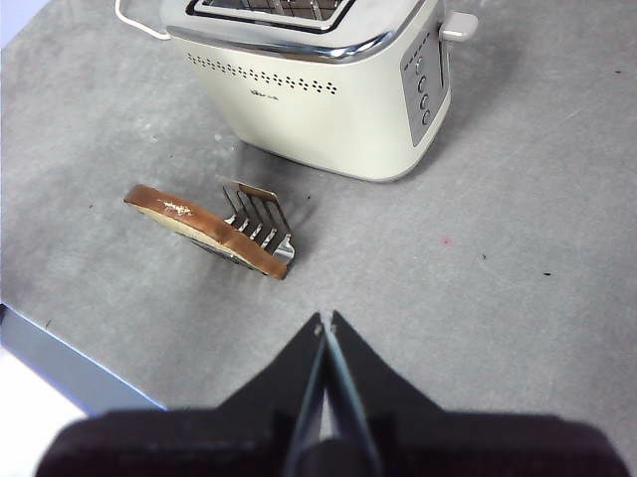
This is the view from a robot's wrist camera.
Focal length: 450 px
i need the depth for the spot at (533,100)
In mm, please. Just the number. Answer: 489
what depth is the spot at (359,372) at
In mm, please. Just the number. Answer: 93
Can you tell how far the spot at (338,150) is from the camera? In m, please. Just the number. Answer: 0.449
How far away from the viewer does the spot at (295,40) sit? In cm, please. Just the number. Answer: 35.3
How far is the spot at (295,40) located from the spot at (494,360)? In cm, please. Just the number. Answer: 30.6
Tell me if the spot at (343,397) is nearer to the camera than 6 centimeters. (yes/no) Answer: No
